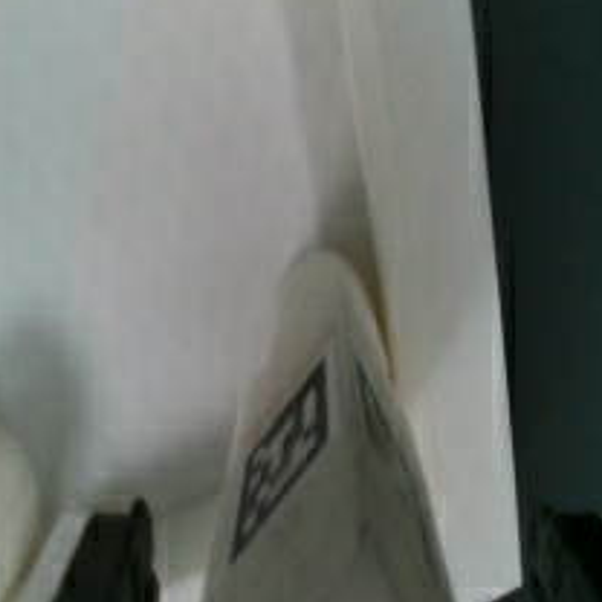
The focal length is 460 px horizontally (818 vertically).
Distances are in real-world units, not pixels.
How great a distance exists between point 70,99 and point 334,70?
7.5 centimetres

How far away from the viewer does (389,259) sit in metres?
0.113

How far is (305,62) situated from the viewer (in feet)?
0.428

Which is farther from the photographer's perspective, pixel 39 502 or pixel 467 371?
pixel 39 502

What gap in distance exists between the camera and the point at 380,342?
4.90 inches

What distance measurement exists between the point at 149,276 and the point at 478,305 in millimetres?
95

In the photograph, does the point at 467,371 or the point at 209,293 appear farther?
the point at 209,293

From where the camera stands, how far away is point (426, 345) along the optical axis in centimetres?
11.7

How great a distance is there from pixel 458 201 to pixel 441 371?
2.5cm

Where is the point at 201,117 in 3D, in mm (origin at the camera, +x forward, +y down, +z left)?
(133, -30, 29)

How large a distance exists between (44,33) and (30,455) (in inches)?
2.96

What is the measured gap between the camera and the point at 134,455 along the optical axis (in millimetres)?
150

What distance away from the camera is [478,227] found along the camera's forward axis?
112 millimetres

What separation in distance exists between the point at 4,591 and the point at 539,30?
0.181m

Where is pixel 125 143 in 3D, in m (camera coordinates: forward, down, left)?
(0.135, -0.026, 0.051)

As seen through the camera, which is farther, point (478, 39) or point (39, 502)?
point (39, 502)

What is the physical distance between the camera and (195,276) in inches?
5.54

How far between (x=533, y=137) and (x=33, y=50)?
14.6 cm

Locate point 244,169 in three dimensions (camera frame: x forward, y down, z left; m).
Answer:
(0.135, -0.022, 0.017)

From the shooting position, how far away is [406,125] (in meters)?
0.108

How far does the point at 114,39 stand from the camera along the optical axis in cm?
13.0
